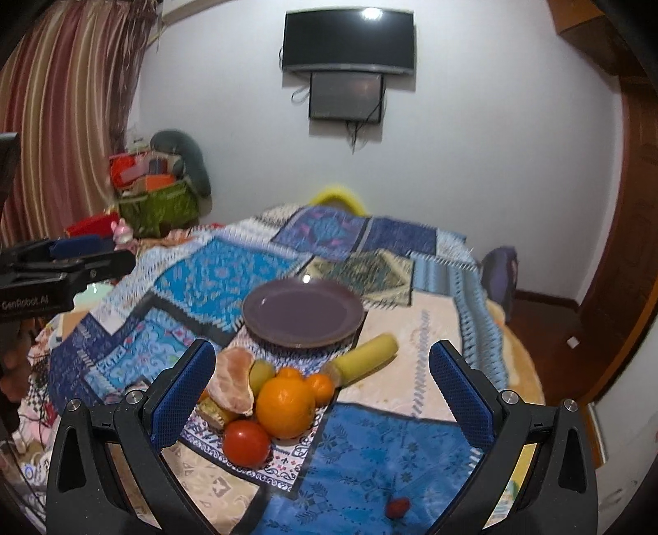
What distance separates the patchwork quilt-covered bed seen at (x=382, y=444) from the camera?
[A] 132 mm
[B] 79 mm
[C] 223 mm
[C] 223 mm

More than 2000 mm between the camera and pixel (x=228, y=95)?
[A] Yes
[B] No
[B] No

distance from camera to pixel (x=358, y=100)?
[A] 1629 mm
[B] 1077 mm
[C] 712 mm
[B] 1077 mm

